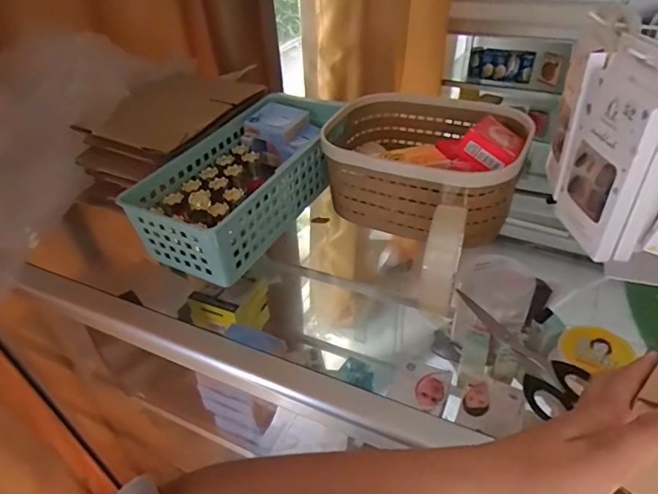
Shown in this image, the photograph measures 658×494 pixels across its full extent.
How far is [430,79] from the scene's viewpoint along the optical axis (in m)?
1.520

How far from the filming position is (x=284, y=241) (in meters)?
1.165

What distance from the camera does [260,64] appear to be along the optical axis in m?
0.895

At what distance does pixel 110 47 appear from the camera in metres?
0.630

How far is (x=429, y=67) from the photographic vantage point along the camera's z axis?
1.494 metres

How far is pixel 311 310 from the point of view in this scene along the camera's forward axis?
1.812 meters

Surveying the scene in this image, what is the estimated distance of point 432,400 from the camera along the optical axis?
0.590 meters

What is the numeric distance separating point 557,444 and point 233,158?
0.458 m

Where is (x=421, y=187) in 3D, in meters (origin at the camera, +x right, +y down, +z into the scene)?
(0.093, -0.059, 0.471)

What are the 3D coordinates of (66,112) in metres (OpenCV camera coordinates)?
(-0.356, -0.181, 0.623)

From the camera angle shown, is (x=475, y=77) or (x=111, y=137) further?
(x=475, y=77)

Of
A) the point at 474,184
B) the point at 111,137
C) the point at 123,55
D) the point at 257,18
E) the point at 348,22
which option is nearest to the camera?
the point at 474,184

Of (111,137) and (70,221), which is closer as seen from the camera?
(111,137)

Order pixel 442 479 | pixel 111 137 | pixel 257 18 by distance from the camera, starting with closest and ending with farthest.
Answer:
pixel 442 479, pixel 111 137, pixel 257 18

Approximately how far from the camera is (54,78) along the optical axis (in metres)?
0.577

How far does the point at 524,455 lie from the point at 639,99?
0.229m

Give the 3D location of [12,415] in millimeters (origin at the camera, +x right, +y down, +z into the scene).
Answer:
(-480, 254, 677)

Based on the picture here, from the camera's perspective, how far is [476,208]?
0.460 metres

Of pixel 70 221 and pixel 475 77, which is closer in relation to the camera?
pixel 70 221

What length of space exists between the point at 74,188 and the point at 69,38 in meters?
0.191

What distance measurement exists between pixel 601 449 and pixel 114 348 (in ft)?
1.726

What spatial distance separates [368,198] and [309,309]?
1.314m

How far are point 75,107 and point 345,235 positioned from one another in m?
0.973
